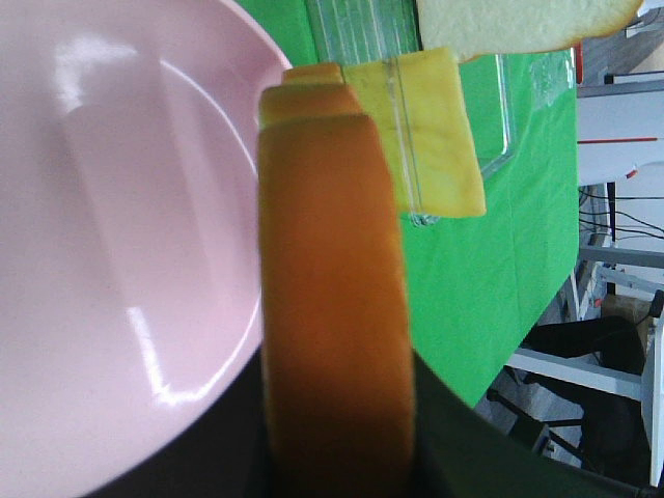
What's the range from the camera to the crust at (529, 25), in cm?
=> 29 cm
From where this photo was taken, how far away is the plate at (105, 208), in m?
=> 0.18 m
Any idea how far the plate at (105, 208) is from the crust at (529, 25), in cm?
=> 25 cm
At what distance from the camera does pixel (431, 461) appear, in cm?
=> 7 cm
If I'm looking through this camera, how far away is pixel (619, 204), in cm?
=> 262 cm
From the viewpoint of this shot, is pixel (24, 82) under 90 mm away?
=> No
